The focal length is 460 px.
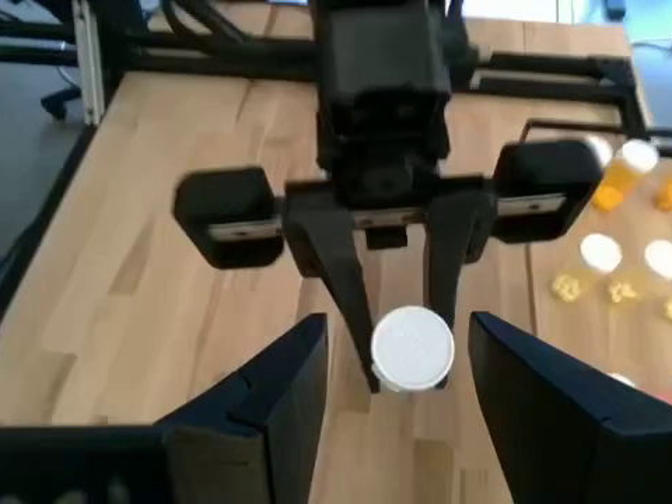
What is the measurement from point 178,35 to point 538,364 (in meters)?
0.751

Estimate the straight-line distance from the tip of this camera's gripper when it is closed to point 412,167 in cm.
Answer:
11.4

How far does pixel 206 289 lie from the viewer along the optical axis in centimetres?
51.5

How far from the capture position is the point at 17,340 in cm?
49.4

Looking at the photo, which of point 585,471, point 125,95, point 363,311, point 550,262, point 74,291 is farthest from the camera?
point 125,95

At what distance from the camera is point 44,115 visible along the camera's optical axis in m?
1.765

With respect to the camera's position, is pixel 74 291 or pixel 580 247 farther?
pixel 74 291

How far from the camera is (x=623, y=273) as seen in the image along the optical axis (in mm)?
345

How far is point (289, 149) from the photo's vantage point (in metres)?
0.608

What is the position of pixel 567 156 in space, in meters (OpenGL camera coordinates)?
(0.107, 0.044, -0.203)

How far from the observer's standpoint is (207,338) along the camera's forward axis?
0.488 metres

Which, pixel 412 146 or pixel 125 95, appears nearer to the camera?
pixel 412 146

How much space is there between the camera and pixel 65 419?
0.454m

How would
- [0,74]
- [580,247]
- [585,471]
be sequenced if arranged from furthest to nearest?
1. [0,74]
2. [580,247]
3. [585,471]

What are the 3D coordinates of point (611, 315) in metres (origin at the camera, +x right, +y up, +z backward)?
(0.209, -0.048, -0.331)

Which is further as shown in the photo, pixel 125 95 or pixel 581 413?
pixel 125 95

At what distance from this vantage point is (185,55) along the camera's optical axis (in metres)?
0.690

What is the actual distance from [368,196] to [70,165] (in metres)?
0.547

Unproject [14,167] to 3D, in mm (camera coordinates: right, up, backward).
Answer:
(-1125, 298, -1652)

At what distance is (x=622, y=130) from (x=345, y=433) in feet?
1.754

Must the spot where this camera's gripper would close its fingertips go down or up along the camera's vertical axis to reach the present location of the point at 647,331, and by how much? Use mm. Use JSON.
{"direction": "down", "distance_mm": 40}

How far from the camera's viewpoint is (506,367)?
0.083 m

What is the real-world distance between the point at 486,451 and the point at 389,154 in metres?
0.341

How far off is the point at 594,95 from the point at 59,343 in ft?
2.428

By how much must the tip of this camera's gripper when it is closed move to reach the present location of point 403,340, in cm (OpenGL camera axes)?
(0.5, -1.0, -3.6)

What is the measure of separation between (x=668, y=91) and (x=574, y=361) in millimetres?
2298

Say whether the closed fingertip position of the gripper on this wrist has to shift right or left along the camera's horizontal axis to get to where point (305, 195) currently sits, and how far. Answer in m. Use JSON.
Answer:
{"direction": "left", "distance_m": 0.030}
